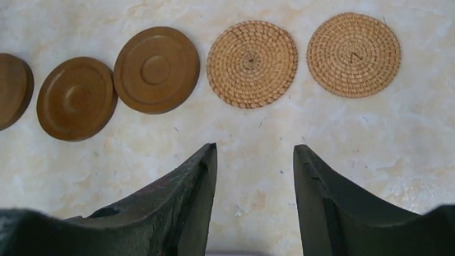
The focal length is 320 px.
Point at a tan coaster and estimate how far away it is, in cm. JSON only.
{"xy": [253, 57], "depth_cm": 37.3}
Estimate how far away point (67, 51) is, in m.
0.433
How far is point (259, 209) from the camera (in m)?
0.335
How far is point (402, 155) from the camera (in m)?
0.320
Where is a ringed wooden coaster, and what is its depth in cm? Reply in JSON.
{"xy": [17, 86], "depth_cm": 42.4}
